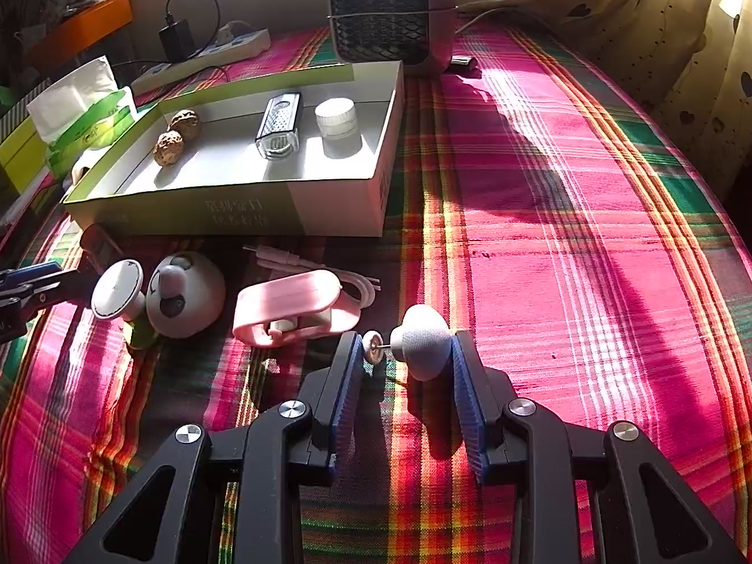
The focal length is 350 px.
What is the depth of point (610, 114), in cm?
24.0
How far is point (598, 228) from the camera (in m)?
0.160
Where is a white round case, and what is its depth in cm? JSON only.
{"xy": [185, 293], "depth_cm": 13.2}
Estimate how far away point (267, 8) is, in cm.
48.6
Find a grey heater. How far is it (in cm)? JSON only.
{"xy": [391, 3], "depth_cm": 23.1}
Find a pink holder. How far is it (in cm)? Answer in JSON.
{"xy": [290, 307], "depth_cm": 11.8}
